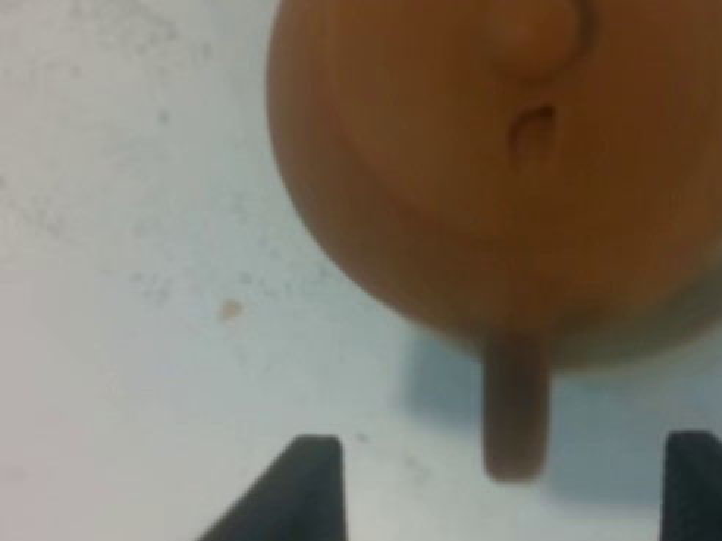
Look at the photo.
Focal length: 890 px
Query: How far off is the squat reddish-brown clay teapot at (526,85) from whoever took this picture? [cm] Roughly is fine.
Result: I'd say 13 cm.
Query: I'm the arm. In my wrist camera, how far is the squat reddish-brown clay teapot at (526,85) above or below where I'm pointing? [cm] Roughly is fine.
Result: Offset is 5 cm up.
